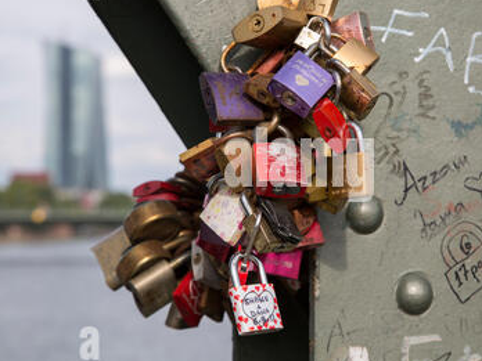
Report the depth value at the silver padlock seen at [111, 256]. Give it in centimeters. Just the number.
111.2
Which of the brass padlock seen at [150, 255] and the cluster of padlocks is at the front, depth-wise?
cluster of padlocks
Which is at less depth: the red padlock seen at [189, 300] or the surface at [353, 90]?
surface at [353, 90]
